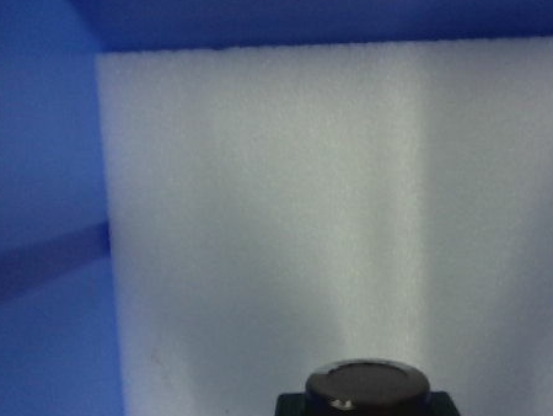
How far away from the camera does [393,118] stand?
200 mm

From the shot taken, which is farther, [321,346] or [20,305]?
[321,346]

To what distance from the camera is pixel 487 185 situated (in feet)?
0.652

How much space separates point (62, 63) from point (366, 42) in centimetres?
10.4

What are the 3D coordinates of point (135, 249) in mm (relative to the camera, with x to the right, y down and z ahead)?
(-52, 15, 216)

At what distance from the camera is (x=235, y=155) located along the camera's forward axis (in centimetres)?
20.8

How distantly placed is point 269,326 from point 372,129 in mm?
82

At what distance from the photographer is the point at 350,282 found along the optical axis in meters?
0.207

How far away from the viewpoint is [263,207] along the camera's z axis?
8.20 inches

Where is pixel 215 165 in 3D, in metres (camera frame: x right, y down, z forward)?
(-0.022, -0.015, 0.209)

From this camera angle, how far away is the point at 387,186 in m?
0.203

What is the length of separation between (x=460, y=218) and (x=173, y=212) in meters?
0.105

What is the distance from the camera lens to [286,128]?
205mm

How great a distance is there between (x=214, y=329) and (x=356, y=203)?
0.071 meters

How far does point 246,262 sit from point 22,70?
0.312 feet

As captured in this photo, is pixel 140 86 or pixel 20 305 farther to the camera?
pixel 140 86

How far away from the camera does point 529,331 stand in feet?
0.663

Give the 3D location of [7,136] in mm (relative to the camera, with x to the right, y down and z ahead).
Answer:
(-78, -21, 173)

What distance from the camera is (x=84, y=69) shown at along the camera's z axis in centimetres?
20.3

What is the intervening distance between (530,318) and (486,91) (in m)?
0.084

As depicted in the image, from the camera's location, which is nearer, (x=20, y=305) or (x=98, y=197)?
(x=20, y=305)
